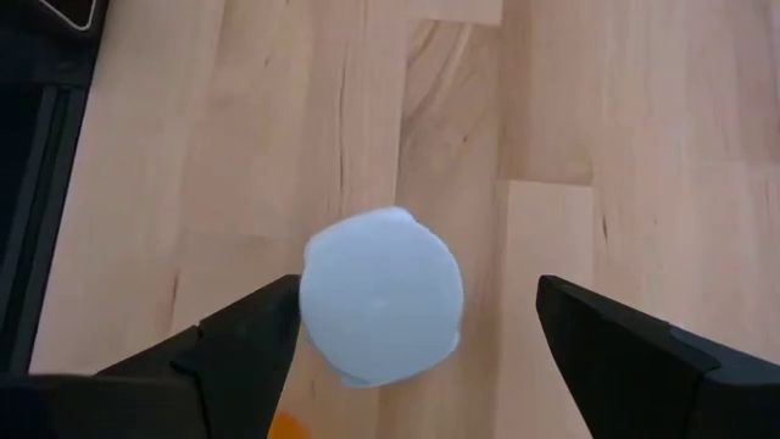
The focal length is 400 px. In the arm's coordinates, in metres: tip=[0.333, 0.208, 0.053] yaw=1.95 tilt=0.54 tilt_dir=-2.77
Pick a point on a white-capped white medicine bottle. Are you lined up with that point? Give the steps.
White-capped white medicine bottle: pixel (380, 294)
Where the gripper would land: (425, 287)
Offset right in the image ≈ -0.012 m
Offset up in the image ≈ -0.002 m
Image right, in the arm's axes = (cos(yaw), sin(yaw)) = (cos(1.95), sin(1.95)) = (-0.370, 0.929)
Image up, in the arm's axes = (-sin(yaw), cos(yaw)) = (-0.929, -0.370)
Move = offset right × image right + offset up × image up = -0.012 × (-0.370, 0.929) + (-0.002) × (-0.929, -0.370) = (0.006, -0.010) m
Goal = tip + move = (0.333, 0.208) + (0.006, -0.010) = (0.339, 0.198) m
Distance to move = √(0.006² + (-0.010)²) = 0.012 m
Lined up (within 0.02 m)? 0.012 < 0.02, so yes
